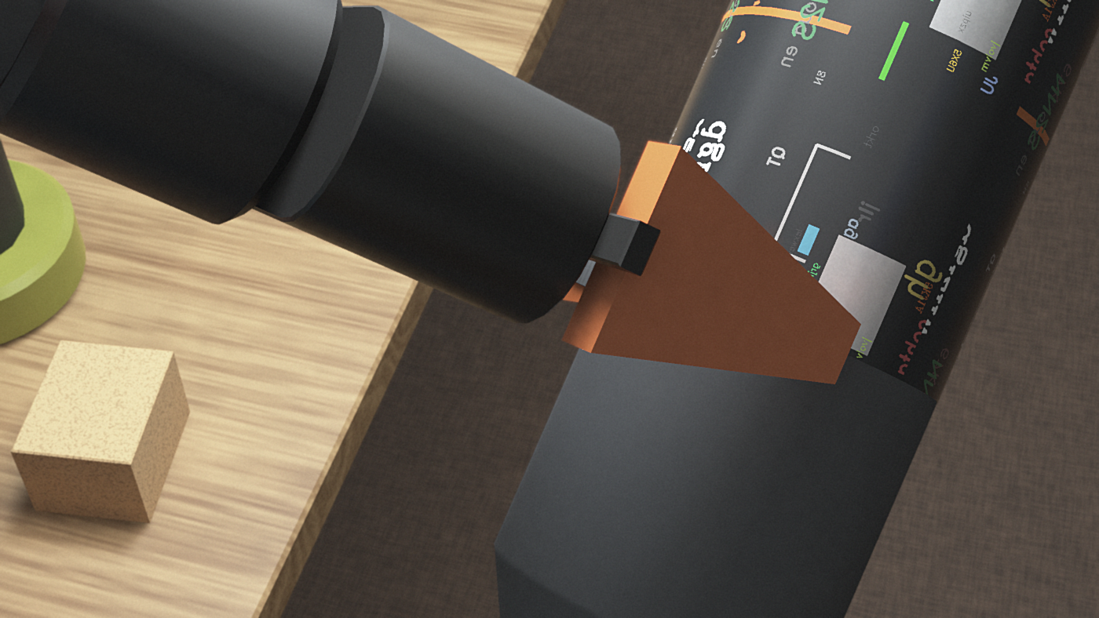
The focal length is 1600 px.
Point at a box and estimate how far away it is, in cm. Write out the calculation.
Location: (102, 431)
Endpoints: (91, 516), (109, 345)
Span in pixels = sqrt((109 - 91)^2 + (516 - 345)^2) = 172 px
Real span ≈ 7.6 cm
Distance = focal length * real span / span in pixels = 1600 * 7.6 / 172 = 70.7 cm
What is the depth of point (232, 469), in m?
0.72
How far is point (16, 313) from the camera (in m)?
0.76
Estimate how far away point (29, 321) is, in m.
0.77
